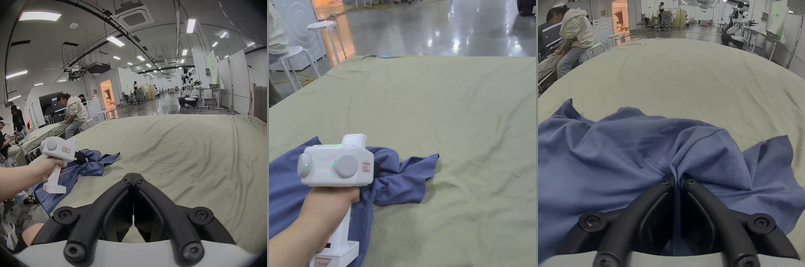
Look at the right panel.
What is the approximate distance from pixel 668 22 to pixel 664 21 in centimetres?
22.3

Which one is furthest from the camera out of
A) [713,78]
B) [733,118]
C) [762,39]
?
[762,39]

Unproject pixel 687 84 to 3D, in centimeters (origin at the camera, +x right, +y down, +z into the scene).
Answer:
(3.3, -10.2, 23.0)

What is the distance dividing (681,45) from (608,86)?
1.484 feet

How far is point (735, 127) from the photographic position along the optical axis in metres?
0.167

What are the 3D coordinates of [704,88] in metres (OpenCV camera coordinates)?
(0.068, -0.091, 0.221)

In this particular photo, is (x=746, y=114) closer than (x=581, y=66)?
Yes

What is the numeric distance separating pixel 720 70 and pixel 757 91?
0.403 ft

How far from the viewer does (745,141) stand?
0.164 meters

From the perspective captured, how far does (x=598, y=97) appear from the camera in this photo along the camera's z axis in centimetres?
21.5

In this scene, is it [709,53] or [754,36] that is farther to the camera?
[754,36]

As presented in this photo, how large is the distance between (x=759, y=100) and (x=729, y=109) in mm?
98

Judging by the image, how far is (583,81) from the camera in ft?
0.911

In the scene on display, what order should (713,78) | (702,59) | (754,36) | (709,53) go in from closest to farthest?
1. (713,78)
2. (702,59)
3. (709,53)
4. (754,36)

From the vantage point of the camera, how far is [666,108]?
18.4 centimetres

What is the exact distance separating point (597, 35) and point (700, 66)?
2266 mm

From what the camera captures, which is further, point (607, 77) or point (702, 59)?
point (702, 59)

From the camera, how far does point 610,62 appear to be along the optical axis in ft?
1.168

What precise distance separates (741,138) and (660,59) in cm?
33.5

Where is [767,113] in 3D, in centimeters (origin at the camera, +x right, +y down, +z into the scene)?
(18.8, -3.5, 17.7)

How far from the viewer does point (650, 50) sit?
1.364 feet

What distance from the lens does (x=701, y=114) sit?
176 mm

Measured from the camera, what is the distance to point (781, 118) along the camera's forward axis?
169 mm
